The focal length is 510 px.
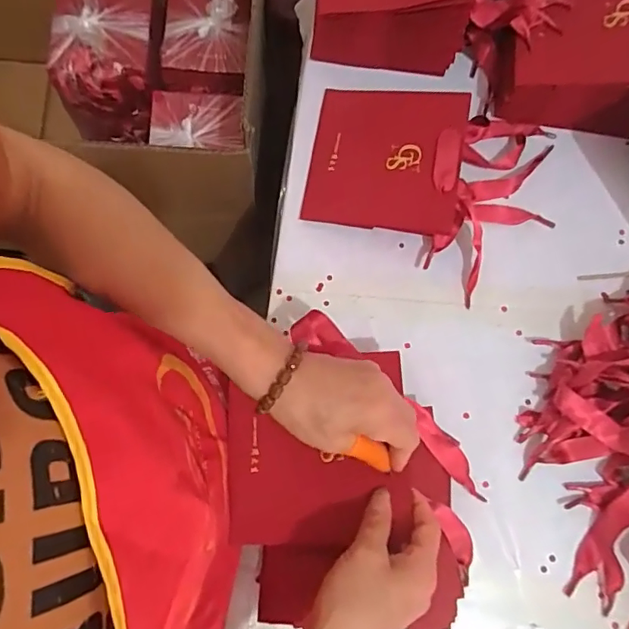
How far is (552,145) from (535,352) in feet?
0.68

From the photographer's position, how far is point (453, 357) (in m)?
0.46

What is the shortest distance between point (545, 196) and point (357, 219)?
18.4cm

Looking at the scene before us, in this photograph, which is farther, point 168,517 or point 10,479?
point 168,517

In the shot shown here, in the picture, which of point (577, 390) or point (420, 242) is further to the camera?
point (420, 242)

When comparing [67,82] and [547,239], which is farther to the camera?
[67,82]

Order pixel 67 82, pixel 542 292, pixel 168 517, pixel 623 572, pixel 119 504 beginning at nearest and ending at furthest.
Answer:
pixel 119 504 < pixel 168 517 < pixel 623 572 < pixel 542 292 < pixel 67 82

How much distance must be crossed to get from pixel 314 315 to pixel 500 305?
180 mm

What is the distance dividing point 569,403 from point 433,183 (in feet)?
0.72

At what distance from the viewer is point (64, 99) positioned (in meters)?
0.77

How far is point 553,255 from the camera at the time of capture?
48.4 centimetres

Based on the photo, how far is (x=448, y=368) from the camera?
18.11 inches

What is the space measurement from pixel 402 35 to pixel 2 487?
492 mm

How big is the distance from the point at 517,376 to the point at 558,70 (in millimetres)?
279

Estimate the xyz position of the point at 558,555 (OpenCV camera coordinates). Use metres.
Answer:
(0.200, 0.198, 0.422)

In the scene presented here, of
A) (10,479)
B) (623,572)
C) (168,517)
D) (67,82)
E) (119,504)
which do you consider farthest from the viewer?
(67,82)

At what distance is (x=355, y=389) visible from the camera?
0.32m

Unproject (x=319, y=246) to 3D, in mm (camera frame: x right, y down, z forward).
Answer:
(5, -63, 481)

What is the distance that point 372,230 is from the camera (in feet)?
1.58

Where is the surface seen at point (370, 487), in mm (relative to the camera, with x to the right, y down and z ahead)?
(42, 128, 379)

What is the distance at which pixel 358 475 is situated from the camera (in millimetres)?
384

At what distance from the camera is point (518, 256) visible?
0.48 metres

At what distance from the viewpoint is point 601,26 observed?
461 mm
